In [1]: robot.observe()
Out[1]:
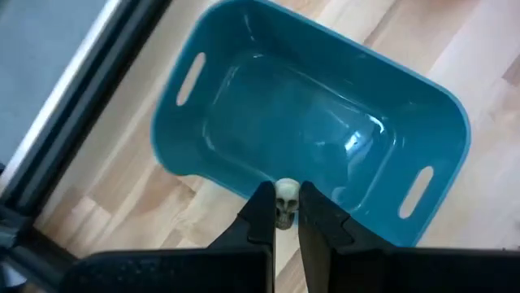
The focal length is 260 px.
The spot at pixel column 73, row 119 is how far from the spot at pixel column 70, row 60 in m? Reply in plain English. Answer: ~0.055 m
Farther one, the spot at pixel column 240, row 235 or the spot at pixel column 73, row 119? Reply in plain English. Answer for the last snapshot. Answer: The more distant is the spot at pixel column 73, row 119.
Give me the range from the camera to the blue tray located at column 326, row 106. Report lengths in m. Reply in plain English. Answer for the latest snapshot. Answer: 0.188 m.
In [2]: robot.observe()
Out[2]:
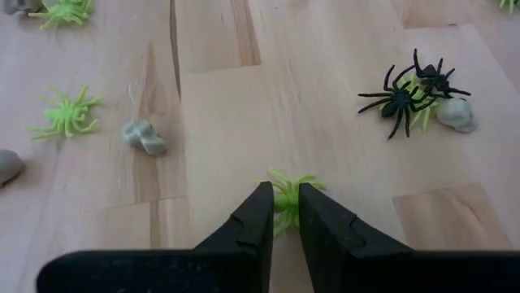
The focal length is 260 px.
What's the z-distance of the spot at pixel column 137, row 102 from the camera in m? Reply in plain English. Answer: About 0.129 m.
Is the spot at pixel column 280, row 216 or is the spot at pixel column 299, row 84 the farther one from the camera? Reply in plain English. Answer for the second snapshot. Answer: It would be the spot at pixel column 299, row 84.
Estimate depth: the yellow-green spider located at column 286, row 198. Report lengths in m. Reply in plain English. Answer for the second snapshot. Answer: Approximately 0.110 m.
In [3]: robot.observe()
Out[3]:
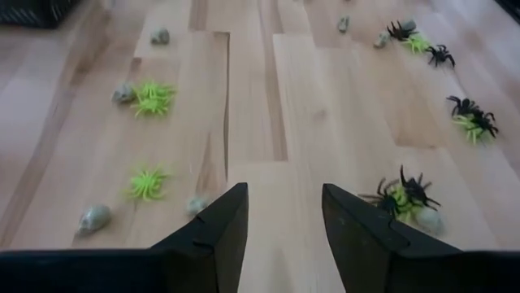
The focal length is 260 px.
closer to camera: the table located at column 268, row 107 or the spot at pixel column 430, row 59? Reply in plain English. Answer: That's the table located at column 268, row 107.
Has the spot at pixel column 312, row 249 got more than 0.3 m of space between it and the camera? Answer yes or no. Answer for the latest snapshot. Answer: No
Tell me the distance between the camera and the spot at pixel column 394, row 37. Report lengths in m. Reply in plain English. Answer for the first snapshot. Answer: Roughly 0.186 m.
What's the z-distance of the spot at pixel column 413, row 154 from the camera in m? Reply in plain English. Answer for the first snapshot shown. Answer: Depth: 0.166 m.
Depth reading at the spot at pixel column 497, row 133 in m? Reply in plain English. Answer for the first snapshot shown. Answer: Depth: 0.186 m.
